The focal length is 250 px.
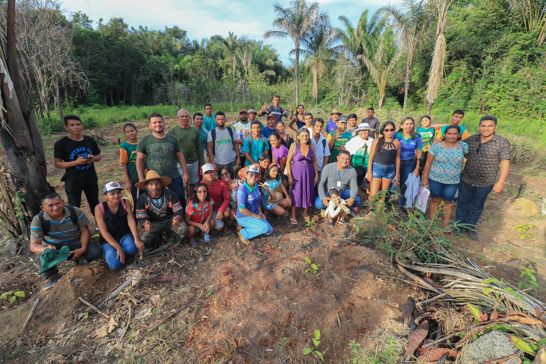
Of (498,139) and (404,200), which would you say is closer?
(498,139)

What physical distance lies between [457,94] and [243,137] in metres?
15.5

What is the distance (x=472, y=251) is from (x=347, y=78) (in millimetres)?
20648

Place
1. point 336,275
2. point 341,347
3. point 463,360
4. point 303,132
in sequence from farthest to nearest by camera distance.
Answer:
point 303,132, point 336,275, point 341,347, point 463,360

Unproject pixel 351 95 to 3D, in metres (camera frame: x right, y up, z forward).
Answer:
(6.92, 7.58, 22.27)

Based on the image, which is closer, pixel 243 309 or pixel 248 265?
pixel 243 309

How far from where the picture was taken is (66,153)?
11.6ft

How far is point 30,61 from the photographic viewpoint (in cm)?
1038

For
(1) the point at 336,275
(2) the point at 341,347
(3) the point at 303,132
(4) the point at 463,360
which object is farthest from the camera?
(3) the point at 303,132

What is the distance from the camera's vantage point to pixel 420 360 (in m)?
2.12

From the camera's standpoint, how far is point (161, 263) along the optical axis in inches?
137

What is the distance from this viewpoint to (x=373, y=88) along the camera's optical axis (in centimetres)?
2158

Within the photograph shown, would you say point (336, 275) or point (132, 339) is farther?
point (336, 275)

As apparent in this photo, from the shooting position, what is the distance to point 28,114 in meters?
3.57

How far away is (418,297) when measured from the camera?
2.71 metres

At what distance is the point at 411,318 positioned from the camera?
2512 millimetres

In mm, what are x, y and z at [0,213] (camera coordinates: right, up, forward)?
(-3835, -449, 3562)

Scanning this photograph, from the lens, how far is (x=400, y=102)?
20.9 metres

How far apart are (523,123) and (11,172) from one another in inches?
633

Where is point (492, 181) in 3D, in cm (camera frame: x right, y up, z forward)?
(323, 1, 373)

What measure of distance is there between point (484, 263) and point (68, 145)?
6.05m

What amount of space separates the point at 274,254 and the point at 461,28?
58.2 ft

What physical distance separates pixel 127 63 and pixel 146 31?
38.9 ft
